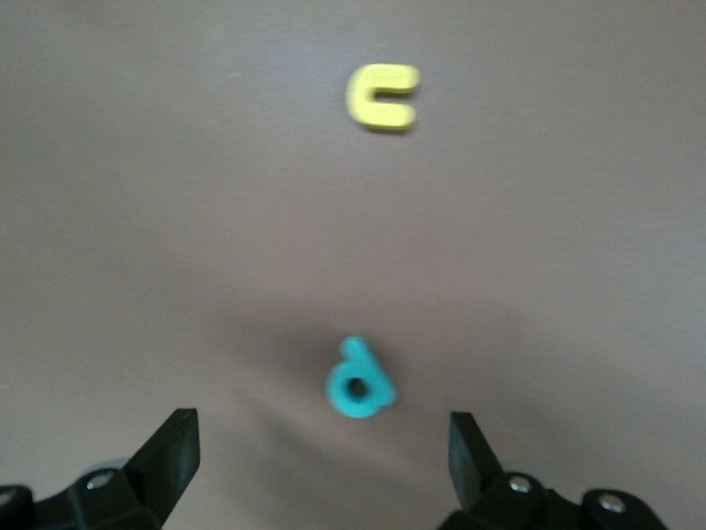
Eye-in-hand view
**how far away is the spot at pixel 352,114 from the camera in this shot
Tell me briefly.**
It's 176 millimetres away.

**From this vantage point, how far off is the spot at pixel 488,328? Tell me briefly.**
It's 180 millimetres away.

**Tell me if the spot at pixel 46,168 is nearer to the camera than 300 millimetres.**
Yes.

